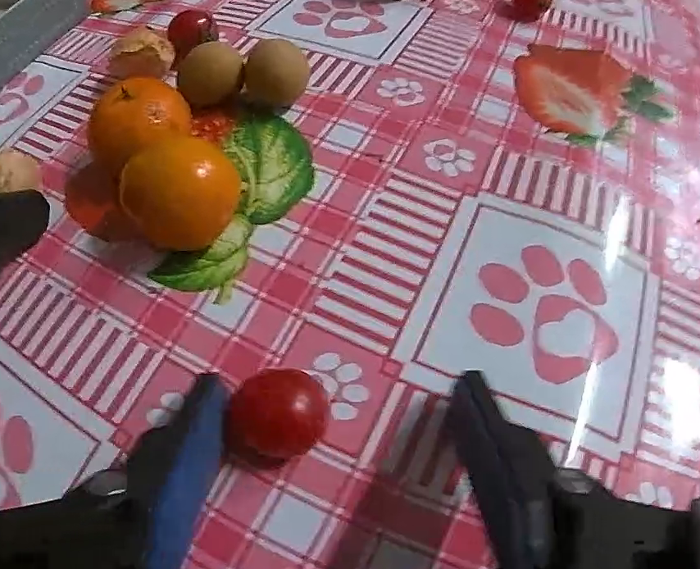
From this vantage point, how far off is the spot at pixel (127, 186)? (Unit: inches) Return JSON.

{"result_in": 5.3}

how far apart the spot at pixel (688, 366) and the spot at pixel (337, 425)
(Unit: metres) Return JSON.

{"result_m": 0.112}

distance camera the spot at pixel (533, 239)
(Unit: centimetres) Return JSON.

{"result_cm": 15.7}

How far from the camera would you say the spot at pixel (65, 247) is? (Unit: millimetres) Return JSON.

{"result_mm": 150}

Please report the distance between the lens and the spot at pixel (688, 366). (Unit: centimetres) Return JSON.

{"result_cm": 13.4}

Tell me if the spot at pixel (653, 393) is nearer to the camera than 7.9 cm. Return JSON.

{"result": false}

